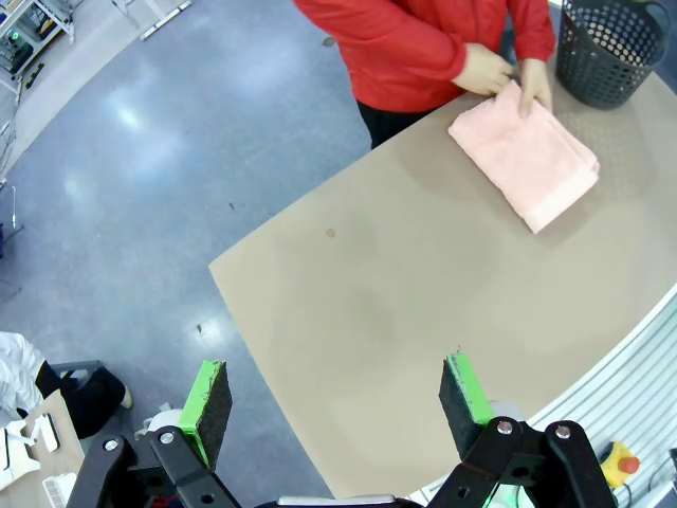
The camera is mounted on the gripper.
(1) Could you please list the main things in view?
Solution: Table, folded cloth, basket, two people, gripper fingers, floor, red-and-yellow button
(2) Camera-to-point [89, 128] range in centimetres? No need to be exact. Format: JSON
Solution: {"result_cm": 238}
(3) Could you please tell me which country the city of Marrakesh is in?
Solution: Marrakesh is in Morocco.
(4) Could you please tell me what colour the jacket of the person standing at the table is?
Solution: Red
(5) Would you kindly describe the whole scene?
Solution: A person stands at a large table, handling a folded cloth beside a dark perforated basket. Two gripper fingers with green edges reach in from the bottom of the view. Around the table is a shiny grey-blue floor, with another person partly visible at the lower left.
